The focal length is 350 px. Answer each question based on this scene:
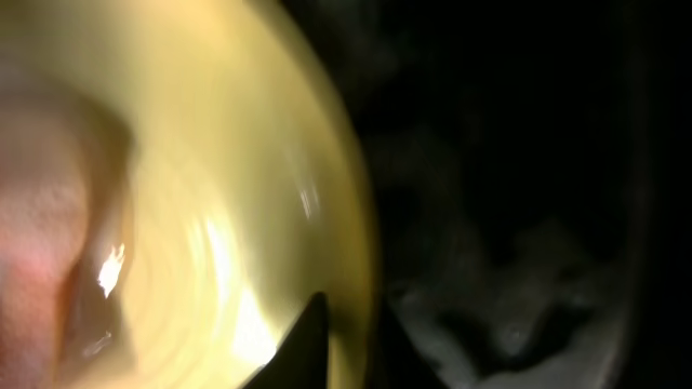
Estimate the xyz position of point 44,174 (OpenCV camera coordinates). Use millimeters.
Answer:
(-83, -5, 97)

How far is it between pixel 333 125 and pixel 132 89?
0.177ft

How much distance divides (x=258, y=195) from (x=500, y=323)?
3.00 inches

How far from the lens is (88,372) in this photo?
0.107m

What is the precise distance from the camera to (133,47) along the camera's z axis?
0.089 m

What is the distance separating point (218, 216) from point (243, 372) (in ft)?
0.152

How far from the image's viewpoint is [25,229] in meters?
0.098

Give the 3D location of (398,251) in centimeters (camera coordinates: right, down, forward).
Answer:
(1.5, 1.6, 9.5)

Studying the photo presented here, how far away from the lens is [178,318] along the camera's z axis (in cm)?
10.3

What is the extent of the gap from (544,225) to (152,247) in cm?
10.9

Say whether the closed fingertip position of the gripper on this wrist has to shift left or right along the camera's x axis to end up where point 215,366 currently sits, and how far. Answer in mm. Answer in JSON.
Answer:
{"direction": "left", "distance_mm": 37}

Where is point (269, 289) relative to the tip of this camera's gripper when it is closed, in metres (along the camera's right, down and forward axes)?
(-0.020, -0.008, 0.003)

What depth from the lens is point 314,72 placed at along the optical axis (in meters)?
0.088

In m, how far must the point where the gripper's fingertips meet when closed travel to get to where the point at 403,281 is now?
0.020

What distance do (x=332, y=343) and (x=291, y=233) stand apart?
0.100ft

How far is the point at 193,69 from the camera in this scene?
0.089m

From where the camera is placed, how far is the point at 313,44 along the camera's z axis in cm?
8.7

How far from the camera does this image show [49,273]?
10.0 cm

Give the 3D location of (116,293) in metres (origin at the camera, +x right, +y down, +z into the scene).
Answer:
(-0.068, 0.030, 0.104)

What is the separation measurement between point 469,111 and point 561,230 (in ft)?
0.135

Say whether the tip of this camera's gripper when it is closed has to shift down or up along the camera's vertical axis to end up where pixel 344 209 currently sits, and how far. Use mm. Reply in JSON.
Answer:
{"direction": "up", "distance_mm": 31}

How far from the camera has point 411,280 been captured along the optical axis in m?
0.097
